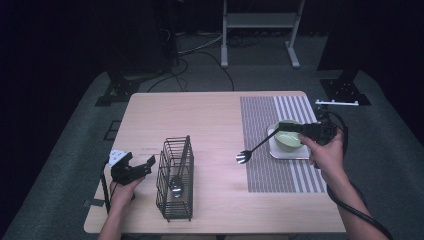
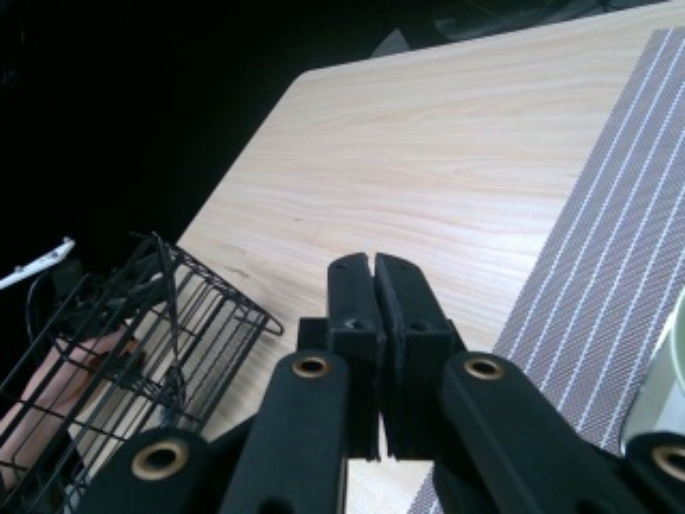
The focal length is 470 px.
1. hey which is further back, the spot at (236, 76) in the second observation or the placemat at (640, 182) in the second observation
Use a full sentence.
Of the two, the spot at (236, 76) in the second observation and the placemat at (640, 182) in the second observation, the farther is the spot at (236, 76) in the second observation.
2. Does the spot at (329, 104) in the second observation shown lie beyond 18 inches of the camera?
Yes.
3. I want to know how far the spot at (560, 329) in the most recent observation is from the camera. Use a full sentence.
The range from the camera to the spot at (560, 329) in the most recent observation is 11.3 inches.
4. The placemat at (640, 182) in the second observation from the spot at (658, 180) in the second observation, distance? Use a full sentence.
Between the placemat at (640, 182) in the second observation and the spot at (658, 180) in the second observation, the distance is 0.4 inches.
